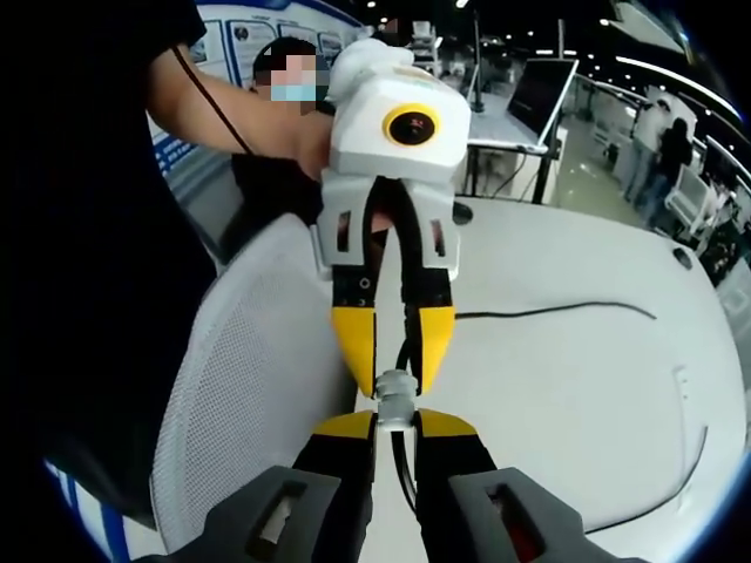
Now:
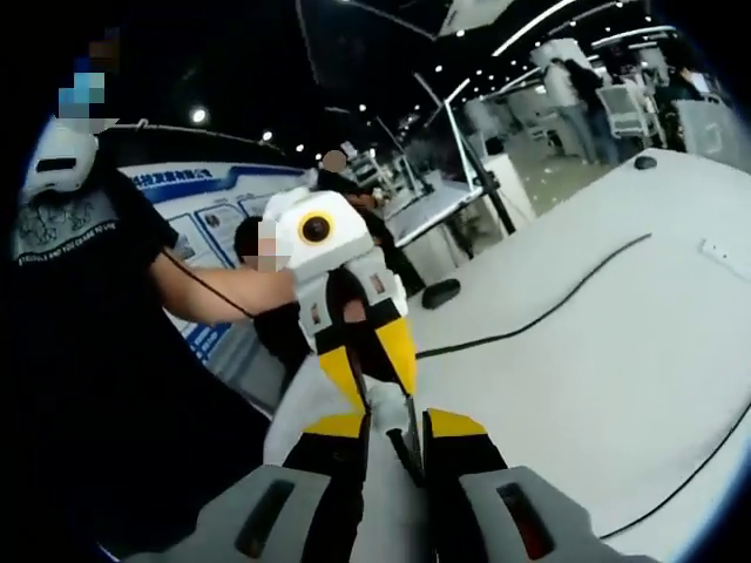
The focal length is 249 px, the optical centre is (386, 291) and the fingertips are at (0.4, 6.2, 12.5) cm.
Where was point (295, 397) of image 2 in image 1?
[254, 257]
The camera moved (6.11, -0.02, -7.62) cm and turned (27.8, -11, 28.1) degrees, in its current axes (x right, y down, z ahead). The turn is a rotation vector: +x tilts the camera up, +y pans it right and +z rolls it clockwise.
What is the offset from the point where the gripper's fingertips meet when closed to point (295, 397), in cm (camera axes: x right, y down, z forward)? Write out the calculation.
In image 1: (254, 257)
Lens distortion: too large to triangulate
Depth ≈ 30.7 cm
Right of the camera ≈ -12.7 cm
Down from the camera ≈ 14.7 cm
From the fingertips = (right, down, depth) - fingertips = (-12.7, 14.7, 30.7) - (0.4, 6.2, 12.5) = (-13.1, 8.5, 18.2) cm
If I closed now, would that point be between the fingertips? no
